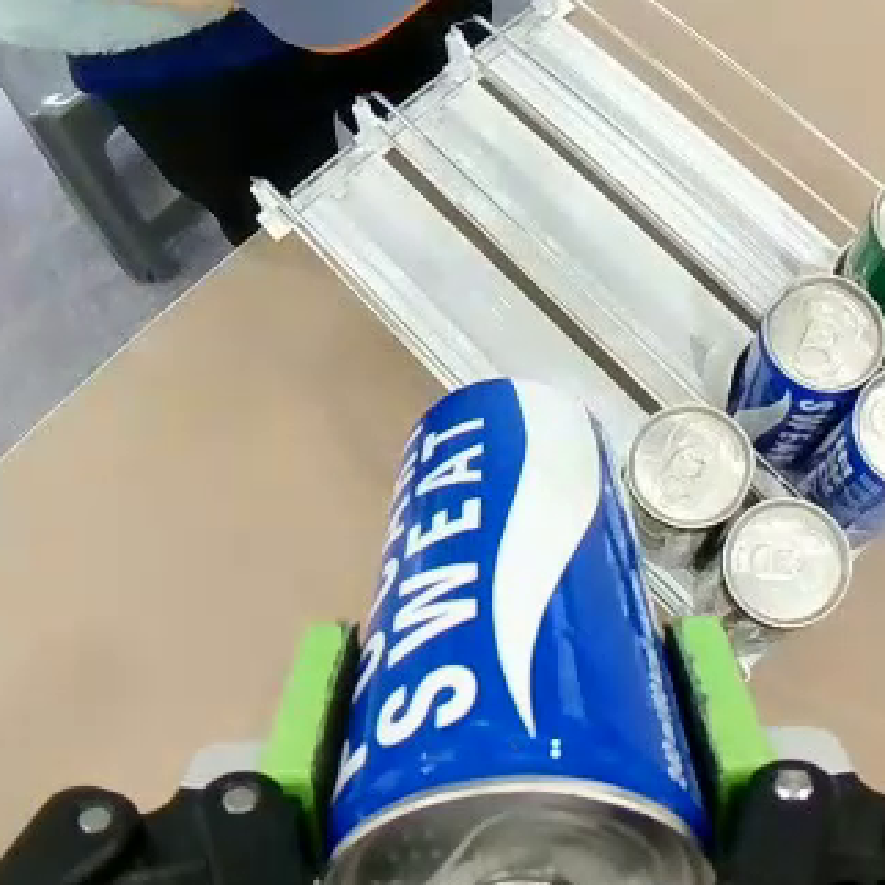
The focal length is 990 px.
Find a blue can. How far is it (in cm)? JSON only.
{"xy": [518, 806], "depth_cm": 9.8}
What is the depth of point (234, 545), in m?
0.52
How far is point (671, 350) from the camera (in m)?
0.53
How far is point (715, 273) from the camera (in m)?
0.55
